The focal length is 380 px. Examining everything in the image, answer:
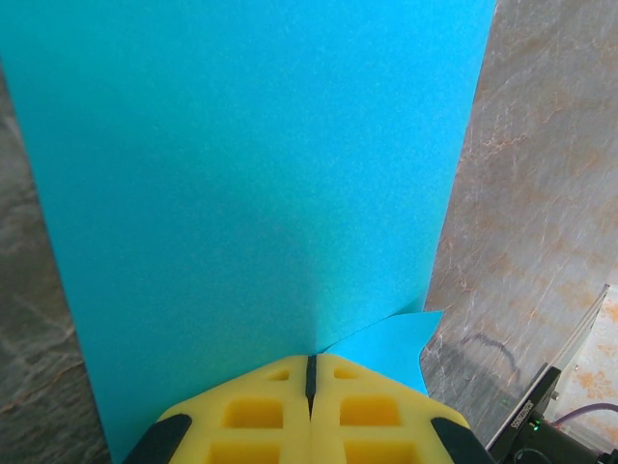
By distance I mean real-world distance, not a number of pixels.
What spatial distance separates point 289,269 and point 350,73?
0.039 metres

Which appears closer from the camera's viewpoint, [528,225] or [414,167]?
[414,167]

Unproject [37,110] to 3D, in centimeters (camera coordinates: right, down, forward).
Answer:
(-3.0, -1.3, 4.2)

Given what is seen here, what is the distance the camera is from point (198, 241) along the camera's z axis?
61 mm

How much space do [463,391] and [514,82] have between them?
16.4 cm

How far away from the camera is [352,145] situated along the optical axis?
76 millimetres

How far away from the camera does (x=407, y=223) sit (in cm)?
10.1

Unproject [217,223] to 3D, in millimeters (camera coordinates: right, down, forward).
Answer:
(-14, -2, 62)

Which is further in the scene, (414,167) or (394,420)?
(414,167)

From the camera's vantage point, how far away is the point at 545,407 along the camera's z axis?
443 millimetres

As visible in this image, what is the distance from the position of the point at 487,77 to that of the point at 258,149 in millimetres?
78

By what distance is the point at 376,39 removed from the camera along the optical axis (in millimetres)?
70

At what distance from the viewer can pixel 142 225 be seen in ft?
0.178

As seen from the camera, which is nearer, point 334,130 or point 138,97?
point 138,97

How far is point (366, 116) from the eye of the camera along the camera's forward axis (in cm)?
7.6

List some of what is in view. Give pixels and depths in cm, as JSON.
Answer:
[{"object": "blue paper", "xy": [250, 193], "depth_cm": 6.5}]

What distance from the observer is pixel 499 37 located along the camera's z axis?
0.334ft

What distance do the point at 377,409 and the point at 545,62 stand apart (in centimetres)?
12.7
